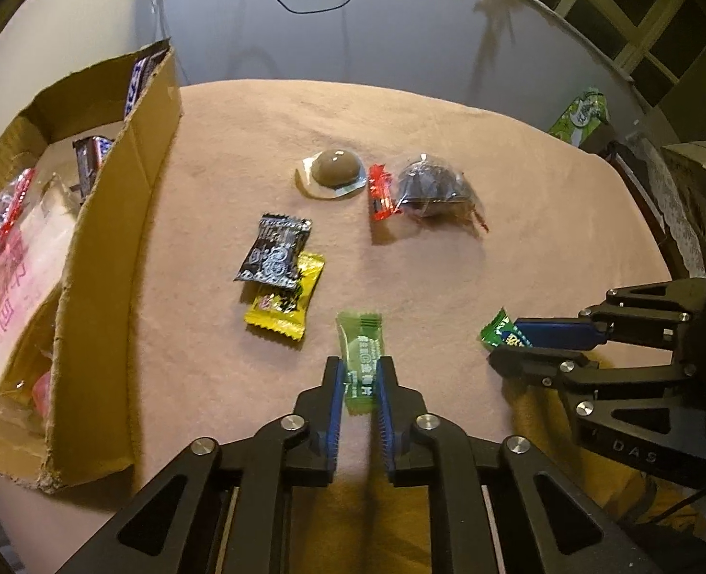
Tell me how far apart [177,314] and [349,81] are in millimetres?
674

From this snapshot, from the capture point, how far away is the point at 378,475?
11.3 cm

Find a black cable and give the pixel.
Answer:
(302, 12)

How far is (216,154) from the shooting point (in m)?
0.164

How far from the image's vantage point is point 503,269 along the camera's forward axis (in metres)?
0.177

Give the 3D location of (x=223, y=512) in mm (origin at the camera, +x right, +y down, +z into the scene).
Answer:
(-35, 60, 55)

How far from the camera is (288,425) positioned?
0.246ft

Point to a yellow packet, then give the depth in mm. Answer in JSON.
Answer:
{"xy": [283, 301], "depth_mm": 129}

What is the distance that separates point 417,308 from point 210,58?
674mm

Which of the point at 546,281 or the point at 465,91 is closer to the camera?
the point at 546,281

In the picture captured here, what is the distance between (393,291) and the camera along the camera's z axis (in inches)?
6.04

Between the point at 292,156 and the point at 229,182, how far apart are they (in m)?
0.045

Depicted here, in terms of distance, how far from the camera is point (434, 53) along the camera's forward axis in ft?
1.647

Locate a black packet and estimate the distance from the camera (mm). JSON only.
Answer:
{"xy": [274, 252], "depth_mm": 135}

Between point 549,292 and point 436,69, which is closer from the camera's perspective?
point 549,292

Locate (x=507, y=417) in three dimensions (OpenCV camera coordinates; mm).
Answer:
(86, 73, 136)

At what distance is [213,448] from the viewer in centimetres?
6.2

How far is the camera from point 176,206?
0.145m

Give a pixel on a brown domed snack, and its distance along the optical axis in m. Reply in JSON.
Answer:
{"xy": [334, 167], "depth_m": 0.163}

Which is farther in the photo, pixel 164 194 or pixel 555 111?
pixel 555 111

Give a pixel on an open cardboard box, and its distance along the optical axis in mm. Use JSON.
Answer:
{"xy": [121, 239], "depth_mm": 103}

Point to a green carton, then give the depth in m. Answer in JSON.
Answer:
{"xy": [580, 114], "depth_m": 0.552}

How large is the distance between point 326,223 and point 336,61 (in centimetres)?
58.7
